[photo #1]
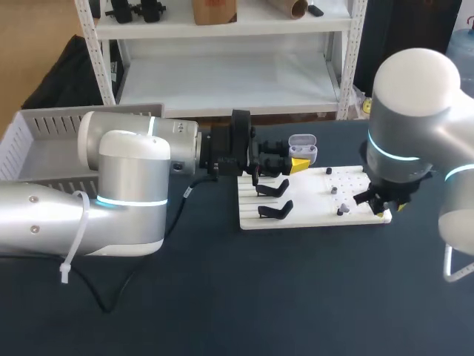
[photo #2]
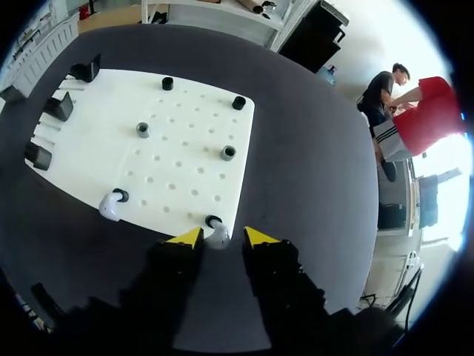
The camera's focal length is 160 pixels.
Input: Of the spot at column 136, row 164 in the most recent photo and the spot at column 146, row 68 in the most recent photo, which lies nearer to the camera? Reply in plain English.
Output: The spot at column 136, row 164 in the most recent photo is closest.
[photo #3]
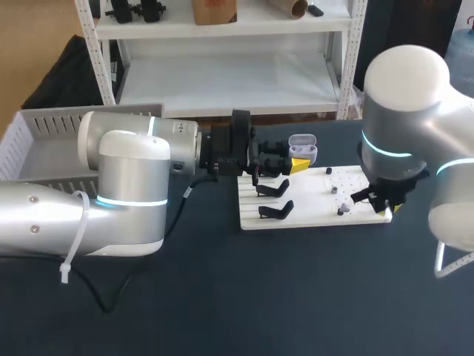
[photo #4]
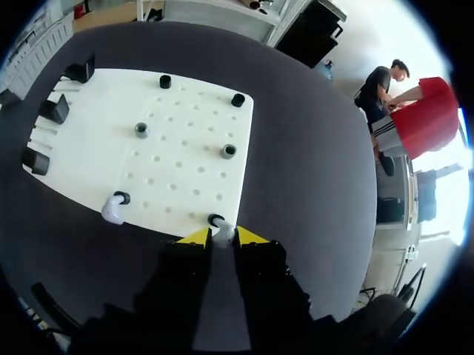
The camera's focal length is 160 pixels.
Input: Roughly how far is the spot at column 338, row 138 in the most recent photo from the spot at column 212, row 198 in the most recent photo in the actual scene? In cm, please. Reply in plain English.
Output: Looks like 24.1 centimeters.
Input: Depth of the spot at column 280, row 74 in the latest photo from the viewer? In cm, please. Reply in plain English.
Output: Its depth is about 20.8 centimeters.
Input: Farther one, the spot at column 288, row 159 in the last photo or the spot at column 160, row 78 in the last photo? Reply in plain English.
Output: The spot at column 288, row 159 in the last photo.
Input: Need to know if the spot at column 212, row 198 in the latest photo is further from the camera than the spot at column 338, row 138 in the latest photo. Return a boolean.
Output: false
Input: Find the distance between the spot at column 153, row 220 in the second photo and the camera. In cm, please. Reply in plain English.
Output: Maybe 11.6 centimeters.
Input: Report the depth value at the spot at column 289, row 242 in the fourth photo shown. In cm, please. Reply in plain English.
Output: I'd estimate 15.3 centimeters.
